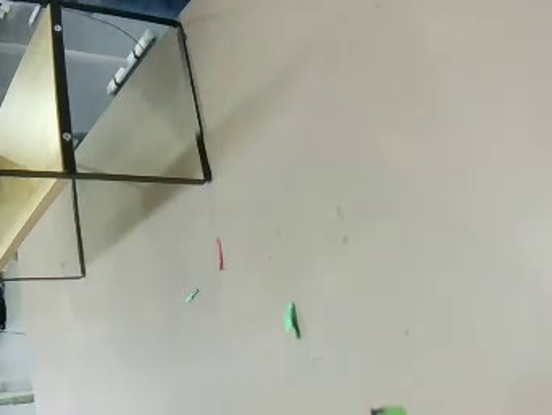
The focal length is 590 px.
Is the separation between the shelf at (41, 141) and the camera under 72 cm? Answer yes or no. Yes
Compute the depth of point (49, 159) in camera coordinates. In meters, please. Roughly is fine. Approximately 0.50 m
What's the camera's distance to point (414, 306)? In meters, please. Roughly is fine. Approximately 0.41 m
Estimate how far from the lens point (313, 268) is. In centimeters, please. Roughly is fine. Approximately 48 cm
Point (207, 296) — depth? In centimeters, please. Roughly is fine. Approximately 61 cm
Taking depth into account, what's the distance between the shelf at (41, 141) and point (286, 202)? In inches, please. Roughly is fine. Approximately 9 in
